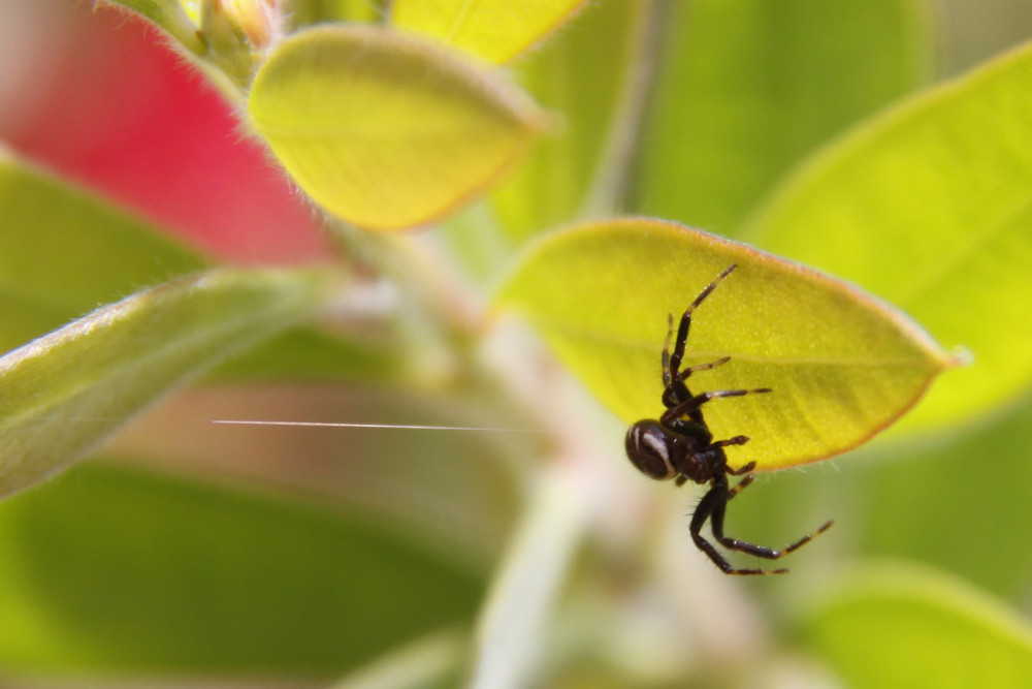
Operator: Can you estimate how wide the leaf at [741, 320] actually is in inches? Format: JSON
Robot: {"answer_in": 0.2}
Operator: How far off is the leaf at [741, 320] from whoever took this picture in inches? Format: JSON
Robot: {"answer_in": 1.7}
